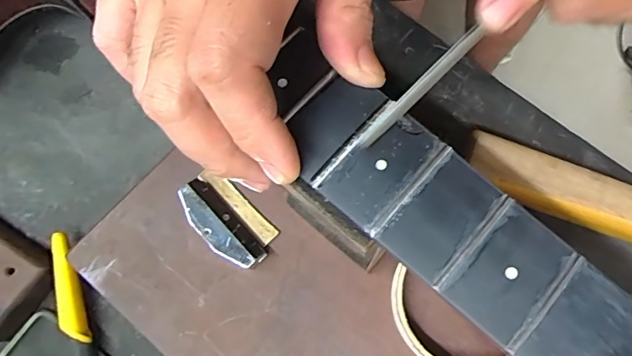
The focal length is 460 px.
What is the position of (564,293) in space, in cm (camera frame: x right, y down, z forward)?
(8.8, 4.1, 15.3)

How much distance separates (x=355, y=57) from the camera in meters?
0.179

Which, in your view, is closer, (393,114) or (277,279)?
(393,114)

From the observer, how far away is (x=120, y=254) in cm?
28.7

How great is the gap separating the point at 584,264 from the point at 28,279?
304mm

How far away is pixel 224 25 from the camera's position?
0.483 feet

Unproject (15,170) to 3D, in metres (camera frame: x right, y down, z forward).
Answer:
(-0.204, -0.006, 0.338)

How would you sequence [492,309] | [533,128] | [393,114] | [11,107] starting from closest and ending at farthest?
[492,309] → [393,114] → [533,128] → [11,107]

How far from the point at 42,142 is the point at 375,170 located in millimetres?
273

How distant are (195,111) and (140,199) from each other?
0.485 ft

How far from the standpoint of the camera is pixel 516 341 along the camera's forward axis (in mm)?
151

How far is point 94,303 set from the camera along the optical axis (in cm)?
30.5

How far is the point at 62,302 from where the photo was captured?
290 millimetres

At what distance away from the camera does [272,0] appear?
0.154 m

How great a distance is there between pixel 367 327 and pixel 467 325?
5.7cm

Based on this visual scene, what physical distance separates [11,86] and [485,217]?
34.9cm

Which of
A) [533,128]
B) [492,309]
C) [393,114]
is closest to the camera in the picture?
[492,309]

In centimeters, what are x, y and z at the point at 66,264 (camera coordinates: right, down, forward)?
(-14.9, 5.2, 29.6)

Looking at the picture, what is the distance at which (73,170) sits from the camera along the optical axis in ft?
1.089

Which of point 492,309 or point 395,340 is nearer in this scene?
point 492,309

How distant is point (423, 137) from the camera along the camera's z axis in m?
0.176

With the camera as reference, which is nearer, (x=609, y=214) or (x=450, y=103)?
(x=609, y=214)

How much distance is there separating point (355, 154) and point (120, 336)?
8.35 inches
